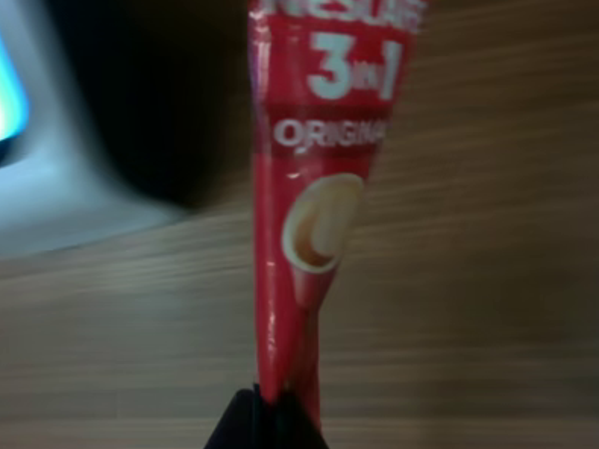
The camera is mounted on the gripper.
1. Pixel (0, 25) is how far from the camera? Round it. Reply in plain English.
Along the camera's viewing axis, pixel (0, 25) is 4 inches out.
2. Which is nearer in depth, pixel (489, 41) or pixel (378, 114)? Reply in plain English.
Of pixel (489, 41) and pixel (378, 114), the shallower in depth is pixel (378, 114).
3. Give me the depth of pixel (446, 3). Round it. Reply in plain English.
The camera sees pixel (446, 3) at a depth of 6 inches.
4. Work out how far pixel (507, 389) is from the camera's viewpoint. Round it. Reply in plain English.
As far as I can tell, pixel (507, 389) is 6 inches from the camera.
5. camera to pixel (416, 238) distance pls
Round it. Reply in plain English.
Pixel (416, 238) is at a depth of 6 inches.
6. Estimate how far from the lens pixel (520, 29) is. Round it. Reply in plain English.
Pixel (520, 29) sits 6 inches from the camera.
